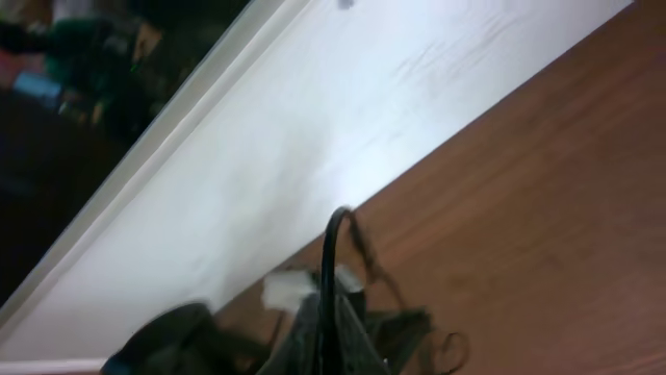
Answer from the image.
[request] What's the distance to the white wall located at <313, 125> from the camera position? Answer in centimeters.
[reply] Around 50.8 centimeters.
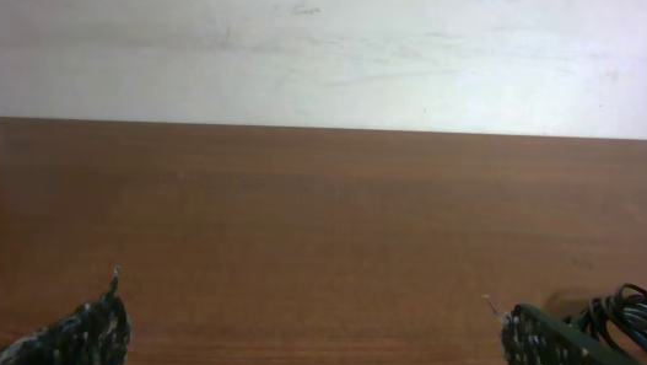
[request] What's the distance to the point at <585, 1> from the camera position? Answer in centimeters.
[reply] Around 52.5 centimeters.
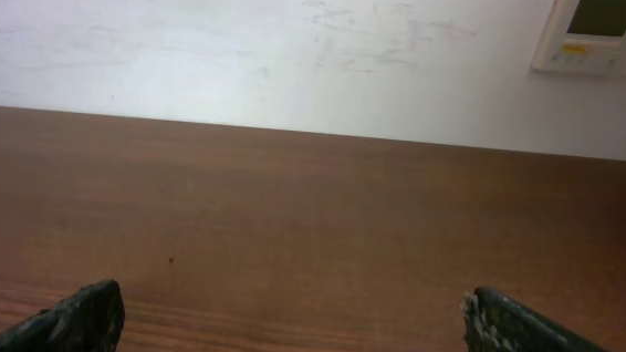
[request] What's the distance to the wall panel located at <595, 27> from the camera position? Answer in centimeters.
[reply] Around 52.5 centimeters.
